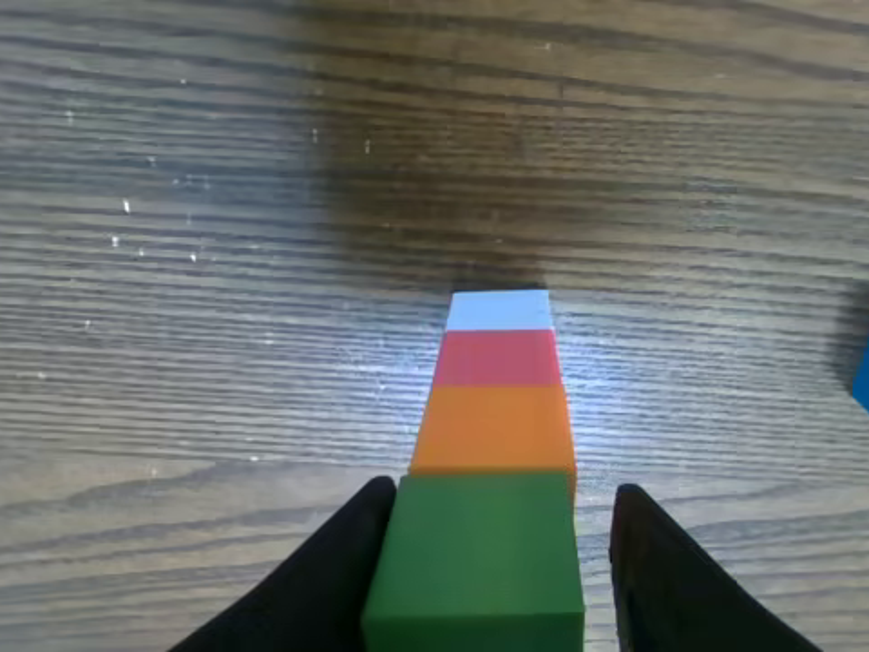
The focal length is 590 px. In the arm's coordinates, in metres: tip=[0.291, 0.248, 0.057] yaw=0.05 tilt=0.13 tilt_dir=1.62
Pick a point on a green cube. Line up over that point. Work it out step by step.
Green cube: at (475, 589)
Where the gripper would land: (507, 347)
Gap right in the picture: about -0.003 m
Gap up in the picture: about 0.011 m (as if seen from straight overhead; perspective puts the point's pixel below the landing spot)
Picture right, in the arm's axes = (cos(yaw), sin(yaw)) = (cos(0.05), sin(0.05)) = (0.999, 0.050)
Picture up, in the arm's axes = (-sin(yaw), cos(yaw)) = (-0.050, 0.999)
Move = gap right * picture right + gap up * picture up = -0.003 * (0.999, 0.050) + 0.011 * (-0.050, 0.999) = (-0.004, 0.011) m
New position = tip + move = (0.291, 0.248) + (-0.004, 0.011) = (0.287, 0.259) m
Distance to move = sqrt((-0.004)^2 + 0.011^2) = 0.012 m
Lined up before moving (within 0.02 m)? 0.012 < 0.02, so yes
